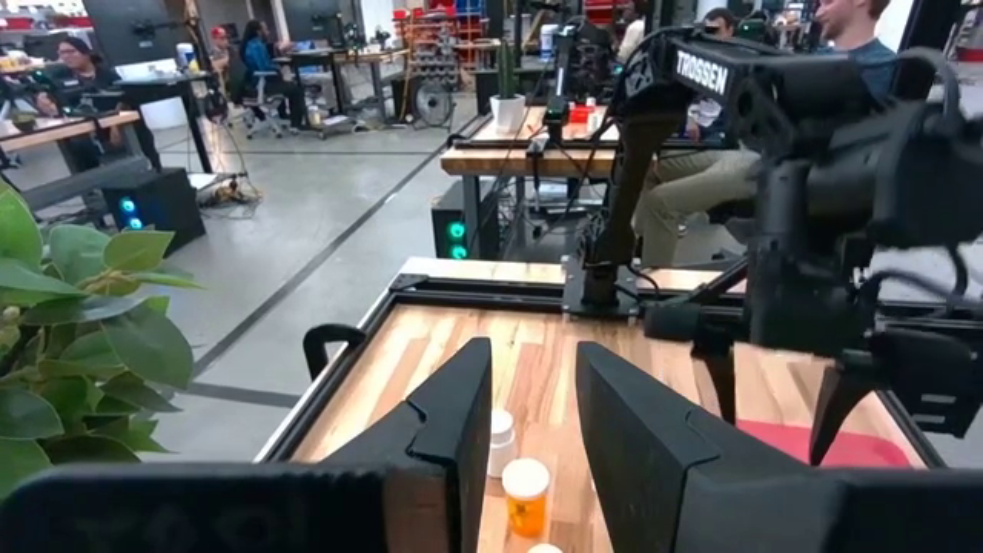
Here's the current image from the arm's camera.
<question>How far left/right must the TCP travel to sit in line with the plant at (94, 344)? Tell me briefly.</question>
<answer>Estimate: 168 mm left.</answer>
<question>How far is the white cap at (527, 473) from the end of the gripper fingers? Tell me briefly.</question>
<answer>It's 414 mm.</answer>
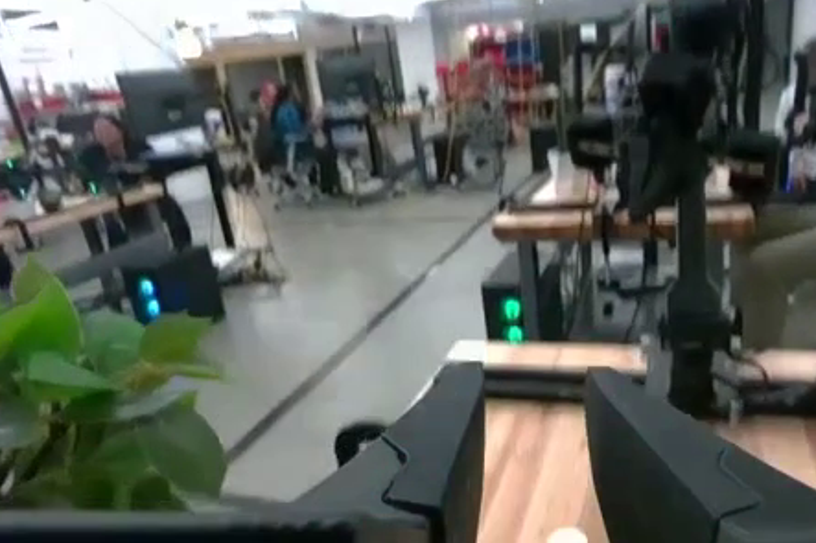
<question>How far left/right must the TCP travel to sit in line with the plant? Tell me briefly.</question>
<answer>Estimate: 157 mm left.</answer>
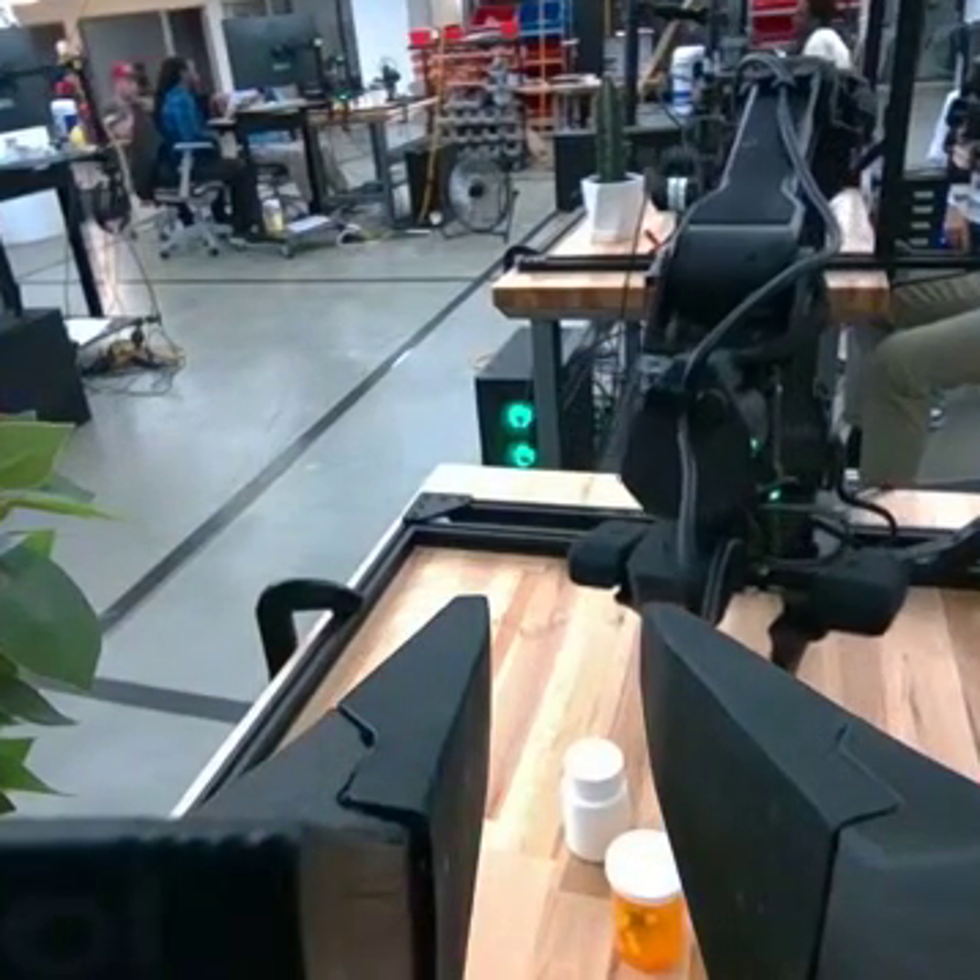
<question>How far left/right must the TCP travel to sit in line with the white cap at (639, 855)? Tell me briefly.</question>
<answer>Estimate: 67 mm right.</answer>
